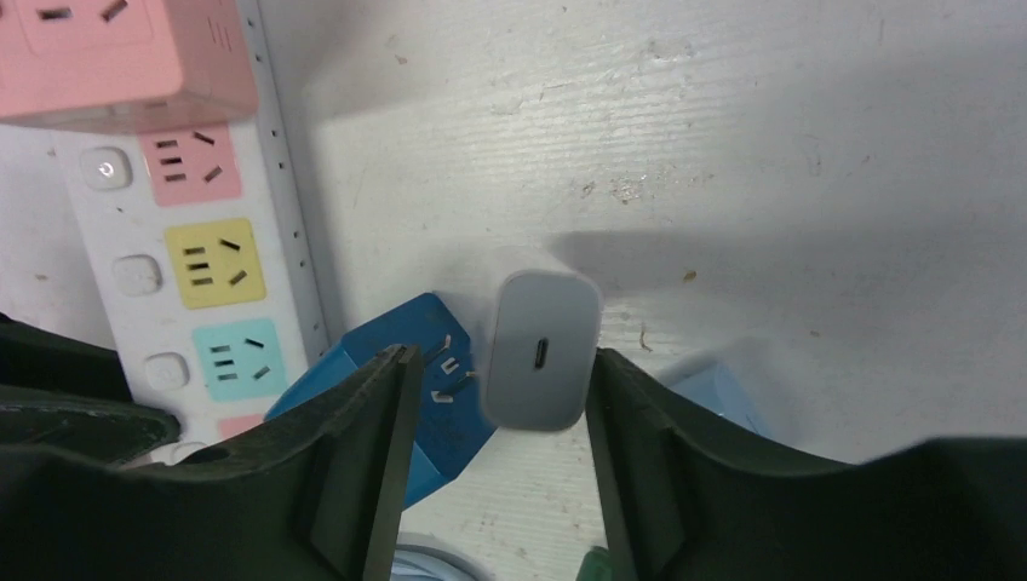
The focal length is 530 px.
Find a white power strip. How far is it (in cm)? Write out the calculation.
Position in the image: (216, 356)
Edges: (91, 265), (298, 203)
Span in pixels = √((298 - 91)² + (265 - 203)²) = 216 px
Real span ≈ 8.4 cm
Distance from the camera = focal length × real span / span in pixels = 530 × 8.4 / 216 = 20.6 cm
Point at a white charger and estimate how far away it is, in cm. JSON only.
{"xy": [526, 303], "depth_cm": 12.9}
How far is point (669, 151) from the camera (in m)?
0.169
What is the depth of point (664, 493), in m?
0.077
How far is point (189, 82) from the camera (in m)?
0.143
